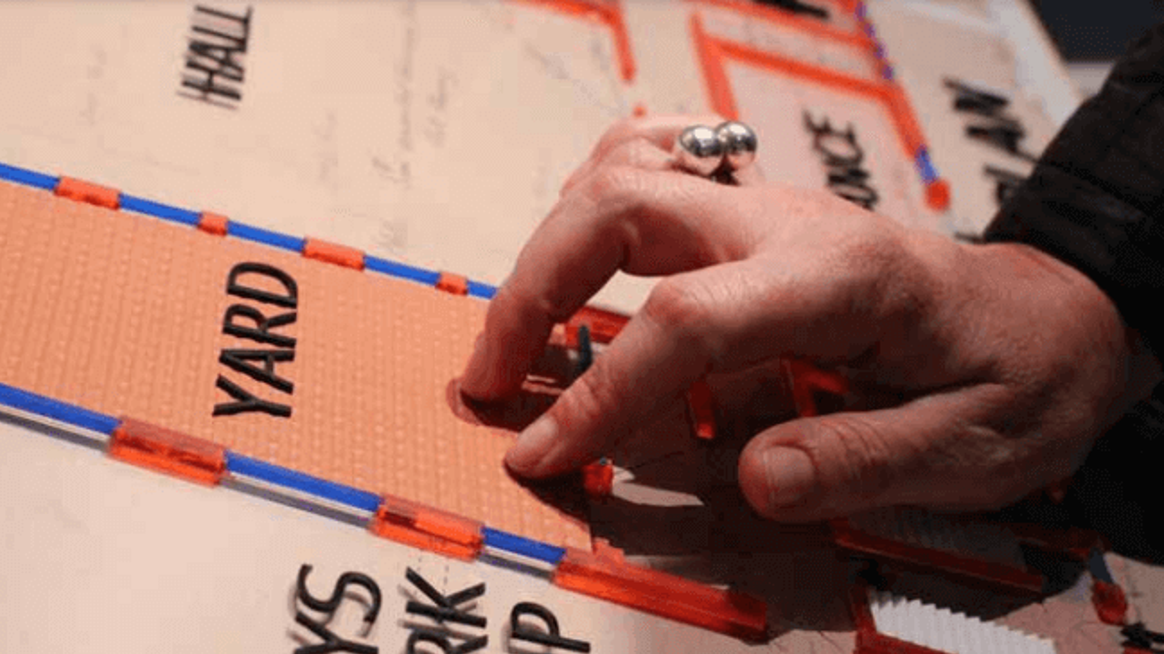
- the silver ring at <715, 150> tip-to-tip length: 0.022m
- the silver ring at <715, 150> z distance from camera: 0.545m
